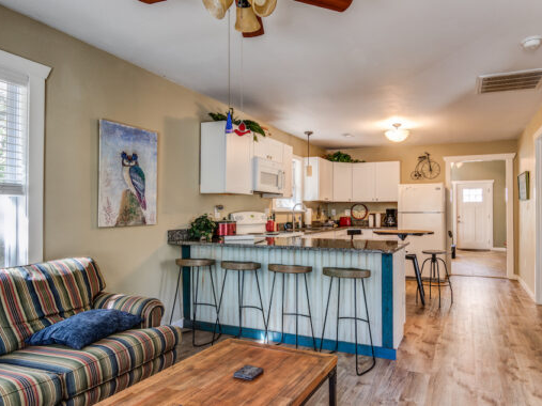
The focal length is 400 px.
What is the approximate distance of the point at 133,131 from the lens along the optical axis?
3424 millimetres

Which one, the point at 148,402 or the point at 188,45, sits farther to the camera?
the point at 188,45

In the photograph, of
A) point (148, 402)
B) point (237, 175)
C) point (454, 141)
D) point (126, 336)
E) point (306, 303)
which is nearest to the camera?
point (148, 402)

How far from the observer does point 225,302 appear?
392 cm

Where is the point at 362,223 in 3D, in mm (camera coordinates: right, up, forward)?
(1823, -414, 7907)

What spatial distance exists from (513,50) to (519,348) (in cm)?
252

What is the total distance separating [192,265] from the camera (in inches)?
142

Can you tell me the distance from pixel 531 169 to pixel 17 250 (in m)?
5.99

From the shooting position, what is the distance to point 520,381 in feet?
9.32

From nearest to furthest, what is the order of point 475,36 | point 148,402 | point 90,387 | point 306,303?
point 148,402 < point 90,387 < point 475,36 < point 306,303

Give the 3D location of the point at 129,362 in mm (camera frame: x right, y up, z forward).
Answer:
(-792, -896, 2213)

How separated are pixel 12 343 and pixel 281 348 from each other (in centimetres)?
147

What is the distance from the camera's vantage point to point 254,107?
4.85m

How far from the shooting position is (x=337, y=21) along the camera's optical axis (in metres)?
2.67

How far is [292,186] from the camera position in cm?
635

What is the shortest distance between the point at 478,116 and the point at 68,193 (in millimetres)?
4959

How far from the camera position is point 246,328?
12.6 feet

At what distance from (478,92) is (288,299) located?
2.91 meters

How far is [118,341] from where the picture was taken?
2.27 meters

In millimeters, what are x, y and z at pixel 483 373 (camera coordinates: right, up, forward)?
(1586, -1272, 2985)

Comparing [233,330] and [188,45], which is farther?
[233,330]

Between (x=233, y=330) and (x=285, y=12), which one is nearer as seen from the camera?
(x=285, y=12)

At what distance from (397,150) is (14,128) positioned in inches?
261
